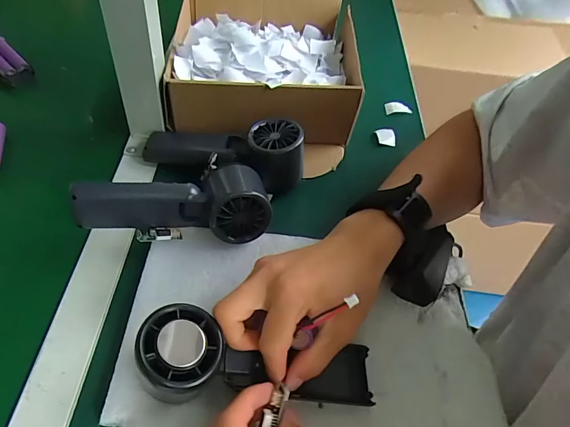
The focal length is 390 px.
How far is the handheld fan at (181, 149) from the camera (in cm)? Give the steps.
Edge pixels: (150, 135), (302, 177)
Real size ≈ 15.9 cm
Size in pixels = sqrt((302 - 150)^2 + (177 - 135)^2) = 158 px
Depth = focal length * real size / size in pixels = 390 * 15.9 / 158 = 39.2 cm
